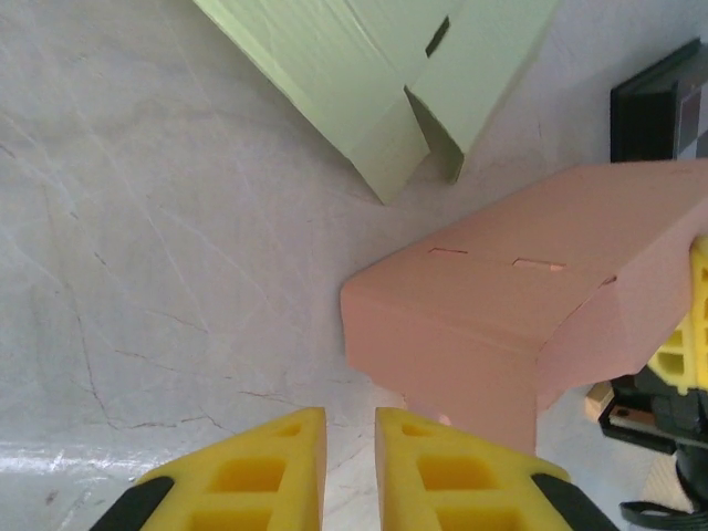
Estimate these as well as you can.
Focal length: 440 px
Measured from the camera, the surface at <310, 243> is 7.5in away.
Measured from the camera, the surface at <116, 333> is 5.8in away.
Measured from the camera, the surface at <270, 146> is 6.7in away.
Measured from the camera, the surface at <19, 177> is 4.9in away.
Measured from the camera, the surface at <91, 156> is 5.3in away.
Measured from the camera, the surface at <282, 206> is 7.0in away.
